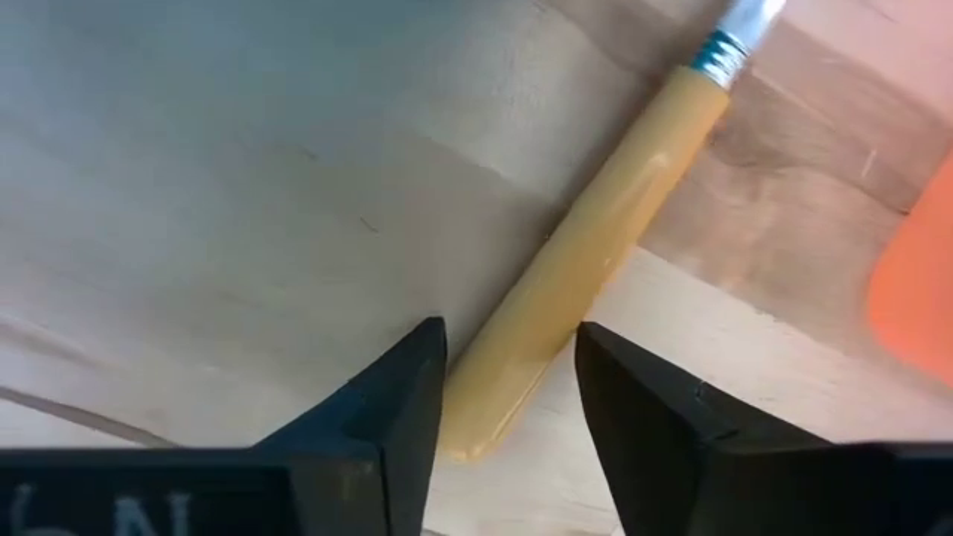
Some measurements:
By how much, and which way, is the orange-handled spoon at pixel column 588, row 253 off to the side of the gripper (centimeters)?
Around 1.2 centimeters right.
